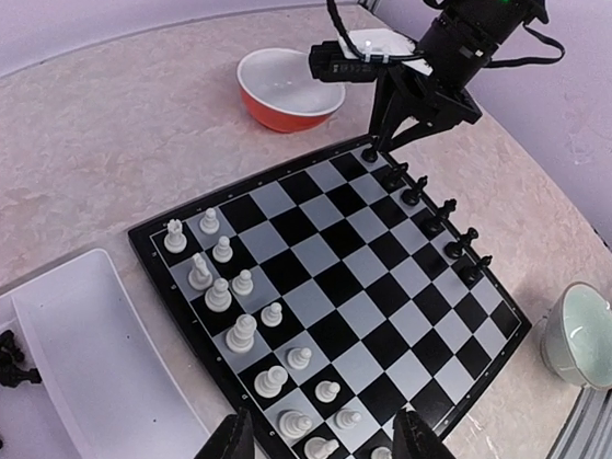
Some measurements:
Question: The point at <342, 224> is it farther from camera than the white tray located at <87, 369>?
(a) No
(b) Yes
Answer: b

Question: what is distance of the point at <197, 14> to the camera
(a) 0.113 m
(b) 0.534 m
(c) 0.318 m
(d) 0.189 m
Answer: b

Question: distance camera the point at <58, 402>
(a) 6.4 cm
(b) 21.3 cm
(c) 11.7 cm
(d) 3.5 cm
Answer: b

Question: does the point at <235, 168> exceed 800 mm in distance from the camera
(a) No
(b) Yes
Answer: a

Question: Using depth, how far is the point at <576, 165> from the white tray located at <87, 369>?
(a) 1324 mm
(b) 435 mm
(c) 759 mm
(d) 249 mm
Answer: c

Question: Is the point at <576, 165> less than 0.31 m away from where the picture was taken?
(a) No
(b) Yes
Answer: a

